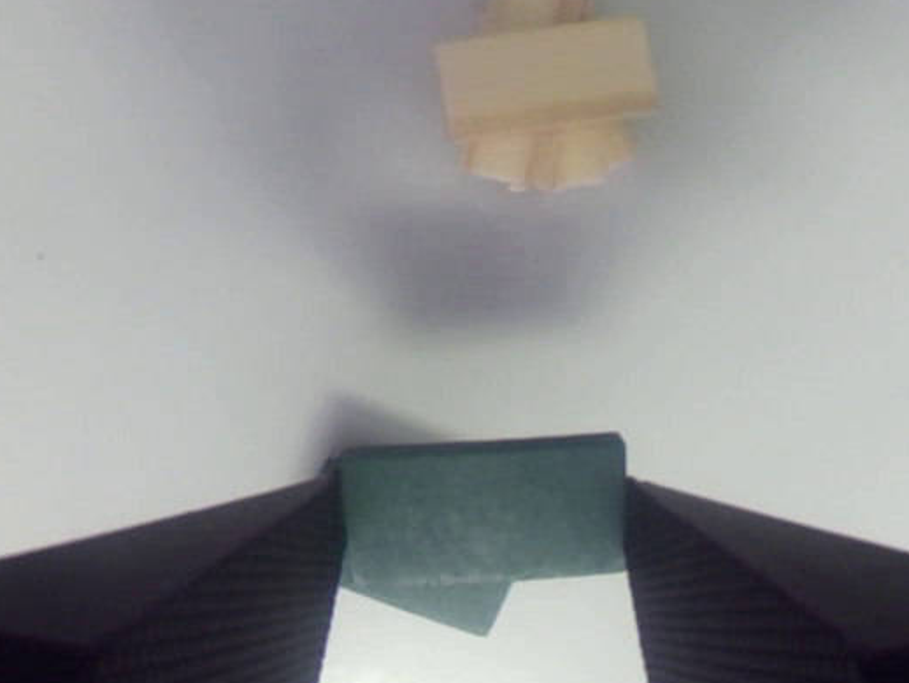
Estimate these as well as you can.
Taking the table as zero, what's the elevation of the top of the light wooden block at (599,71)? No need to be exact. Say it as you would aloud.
Nineteen millimetres.
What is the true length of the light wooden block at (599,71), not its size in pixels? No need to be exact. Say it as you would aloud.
Thirty-nine millimetres.
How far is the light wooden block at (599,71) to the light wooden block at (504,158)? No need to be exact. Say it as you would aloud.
Twenty-four millimetres.
